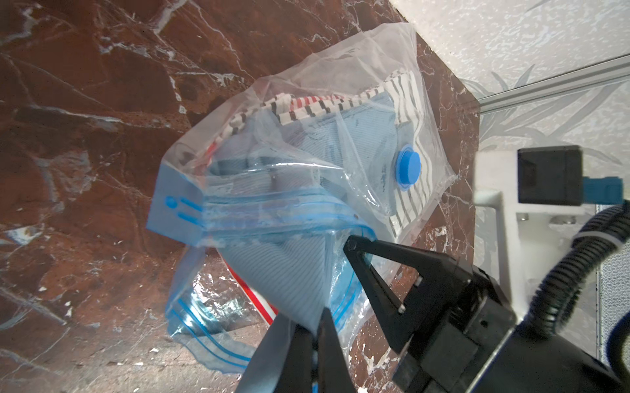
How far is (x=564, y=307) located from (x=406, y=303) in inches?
2.91

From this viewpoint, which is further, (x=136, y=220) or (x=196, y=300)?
(x=196, y=300)

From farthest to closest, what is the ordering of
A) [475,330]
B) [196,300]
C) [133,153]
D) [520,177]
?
[196,300] → [133,153] → [520,177] → [475,330]

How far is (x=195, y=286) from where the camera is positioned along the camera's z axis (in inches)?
7.36

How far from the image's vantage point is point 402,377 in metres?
0.122

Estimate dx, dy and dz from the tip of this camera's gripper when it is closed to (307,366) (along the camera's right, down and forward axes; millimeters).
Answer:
(-2, -3, -30)

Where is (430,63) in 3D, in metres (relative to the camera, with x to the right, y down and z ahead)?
(0.227, -0.241, 0.430)

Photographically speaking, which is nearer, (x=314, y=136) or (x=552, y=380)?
(x=552, y=380)

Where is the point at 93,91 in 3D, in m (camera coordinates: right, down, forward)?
(-0.151, -0.066, 0.151)

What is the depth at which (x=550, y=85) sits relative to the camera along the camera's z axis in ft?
1.685

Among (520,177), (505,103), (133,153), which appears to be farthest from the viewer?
(505,103)

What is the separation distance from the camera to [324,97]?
8.98 inches

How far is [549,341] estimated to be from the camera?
0.116 meters

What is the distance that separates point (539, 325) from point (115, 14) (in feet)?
1.038

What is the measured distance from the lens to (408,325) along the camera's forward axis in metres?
0.144

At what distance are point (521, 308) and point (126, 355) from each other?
0.833ft

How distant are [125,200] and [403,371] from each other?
0.688 feet

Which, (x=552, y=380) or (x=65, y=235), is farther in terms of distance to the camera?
(x=65, y=235)

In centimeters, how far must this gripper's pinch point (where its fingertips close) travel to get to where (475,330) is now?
7.6

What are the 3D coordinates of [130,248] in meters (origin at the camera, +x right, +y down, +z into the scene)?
(-0.135, 0.036, 0.162)

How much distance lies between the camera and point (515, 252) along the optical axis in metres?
0.120

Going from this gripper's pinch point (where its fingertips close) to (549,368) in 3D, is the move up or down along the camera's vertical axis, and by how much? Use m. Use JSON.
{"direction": "down", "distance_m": 0.030}

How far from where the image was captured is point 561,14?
380 mm

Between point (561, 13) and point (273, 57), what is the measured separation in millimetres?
519

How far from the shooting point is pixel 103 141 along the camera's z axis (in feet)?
0.504

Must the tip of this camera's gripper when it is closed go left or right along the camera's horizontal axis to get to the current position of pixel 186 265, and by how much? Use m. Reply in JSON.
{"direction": "left", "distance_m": 0.106}

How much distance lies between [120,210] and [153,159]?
0.041 meters
